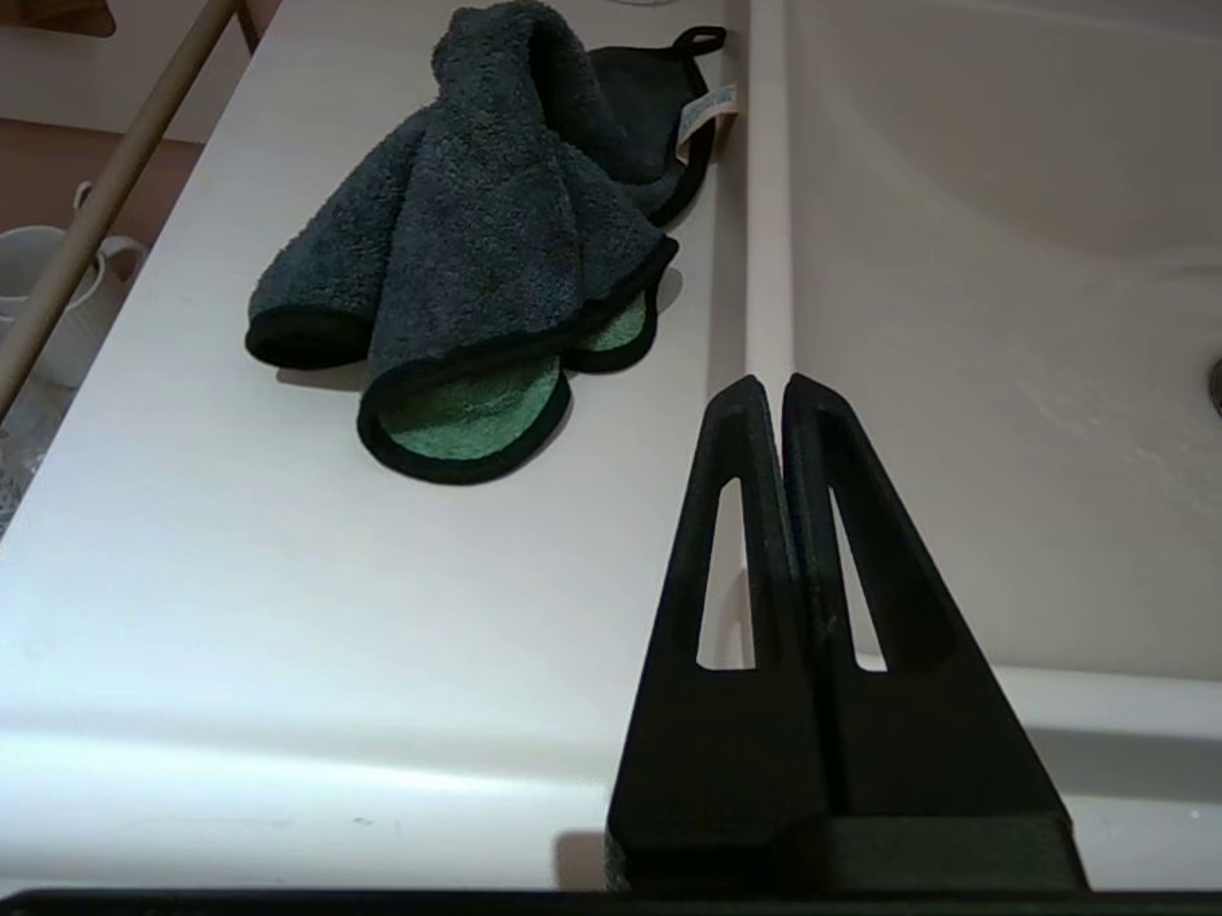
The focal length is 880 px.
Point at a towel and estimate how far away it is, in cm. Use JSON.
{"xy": [472, 267], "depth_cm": 29.6}
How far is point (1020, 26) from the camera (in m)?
0.424
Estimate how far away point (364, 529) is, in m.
0.299
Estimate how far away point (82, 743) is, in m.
0.243
